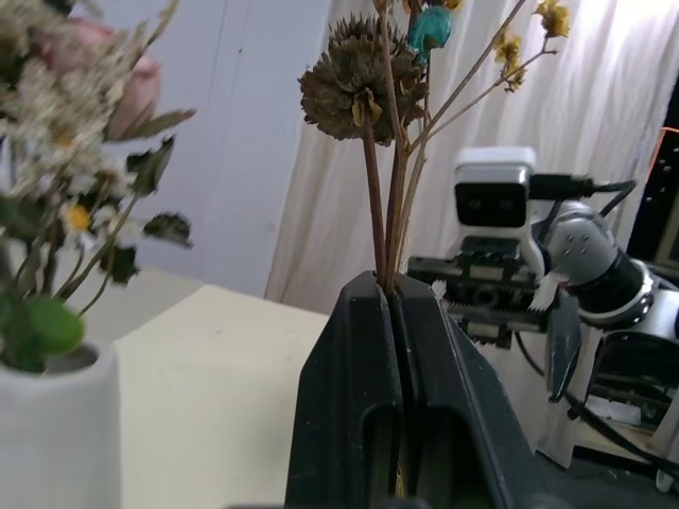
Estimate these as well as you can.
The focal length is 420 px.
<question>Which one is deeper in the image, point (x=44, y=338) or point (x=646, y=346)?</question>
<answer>point (x=646, y=346)</answer>
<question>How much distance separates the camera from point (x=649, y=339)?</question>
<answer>32.6 centimeters</answer>
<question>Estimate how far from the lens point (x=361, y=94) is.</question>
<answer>10.2 centimeters</answer>
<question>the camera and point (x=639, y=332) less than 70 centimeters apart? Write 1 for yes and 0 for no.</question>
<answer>1</answer>
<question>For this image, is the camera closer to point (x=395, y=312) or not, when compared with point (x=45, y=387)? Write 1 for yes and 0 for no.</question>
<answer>1</answer>
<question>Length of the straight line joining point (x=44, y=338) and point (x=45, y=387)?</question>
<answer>1.7 centimeters</answer>
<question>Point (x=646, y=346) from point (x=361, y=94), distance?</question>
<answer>34.6 centimeters</answer>
